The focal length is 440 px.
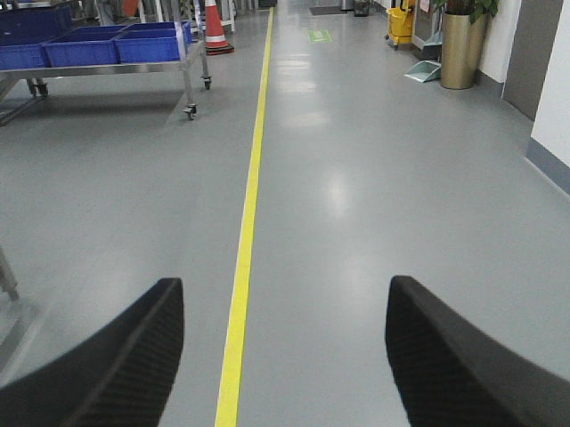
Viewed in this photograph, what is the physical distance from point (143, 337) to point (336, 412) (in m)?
1.197

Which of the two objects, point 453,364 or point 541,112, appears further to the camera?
point 541,112

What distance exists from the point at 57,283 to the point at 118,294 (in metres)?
0.262

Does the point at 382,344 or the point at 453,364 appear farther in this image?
the point at 382,344

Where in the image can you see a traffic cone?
(215,27)

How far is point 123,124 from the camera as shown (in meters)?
3.108

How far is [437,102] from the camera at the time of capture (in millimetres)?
3135

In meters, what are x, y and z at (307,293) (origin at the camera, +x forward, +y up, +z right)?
(1.542, -0.324, 0.083)

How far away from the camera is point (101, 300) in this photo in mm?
1572

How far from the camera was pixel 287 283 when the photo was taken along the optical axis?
62.52 inches

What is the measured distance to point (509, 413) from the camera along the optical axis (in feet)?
0.206

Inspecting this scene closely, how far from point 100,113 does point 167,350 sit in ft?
11.667

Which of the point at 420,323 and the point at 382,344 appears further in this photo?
the point at 382,344

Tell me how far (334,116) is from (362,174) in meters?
0.856

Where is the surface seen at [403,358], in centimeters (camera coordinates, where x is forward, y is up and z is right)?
(10.8, -3.8, 2.9)

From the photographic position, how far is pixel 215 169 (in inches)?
94.93

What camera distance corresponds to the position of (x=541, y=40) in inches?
101.75

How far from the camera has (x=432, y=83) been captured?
3525 mm
